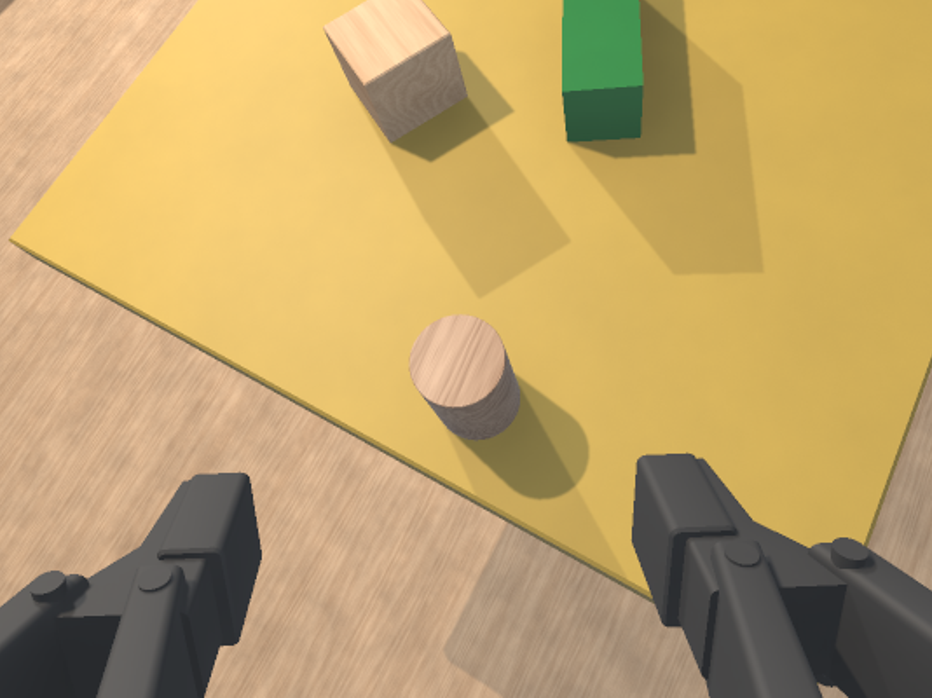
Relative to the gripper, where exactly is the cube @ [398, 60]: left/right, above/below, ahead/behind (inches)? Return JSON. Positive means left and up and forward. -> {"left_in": 0.7, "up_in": 1.7, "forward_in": 13.4}
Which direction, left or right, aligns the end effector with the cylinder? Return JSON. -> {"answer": "right"}
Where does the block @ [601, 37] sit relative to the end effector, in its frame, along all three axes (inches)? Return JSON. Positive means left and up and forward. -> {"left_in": -3.8, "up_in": 2.2, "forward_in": 13.0}
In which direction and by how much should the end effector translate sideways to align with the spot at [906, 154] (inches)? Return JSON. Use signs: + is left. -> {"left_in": -10.0}
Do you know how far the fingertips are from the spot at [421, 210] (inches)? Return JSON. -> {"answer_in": 13.1}
